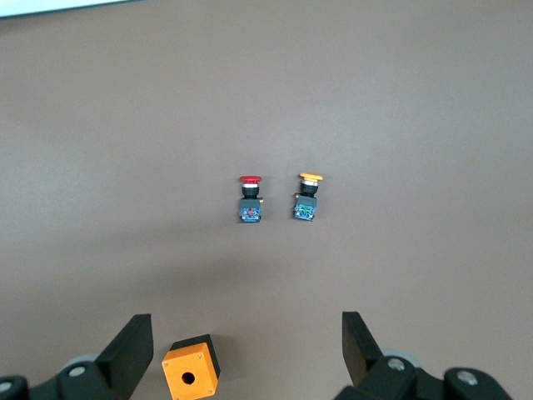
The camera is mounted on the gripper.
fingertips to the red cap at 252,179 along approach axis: 38.4cm.
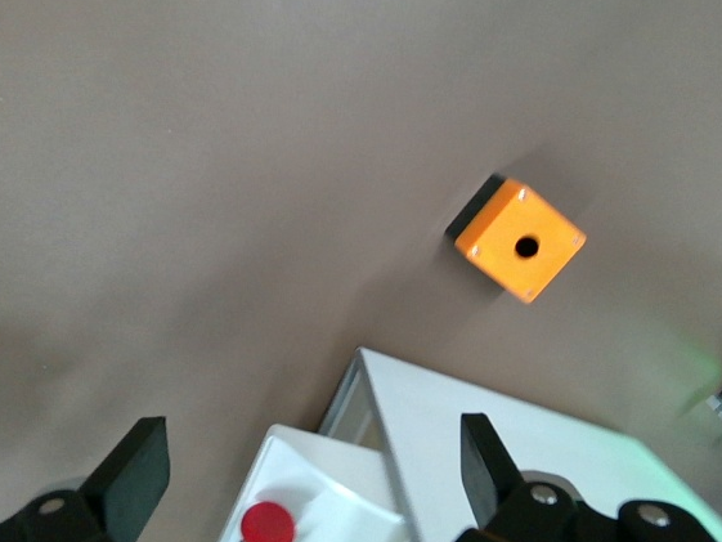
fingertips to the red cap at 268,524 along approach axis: 15.8cm.
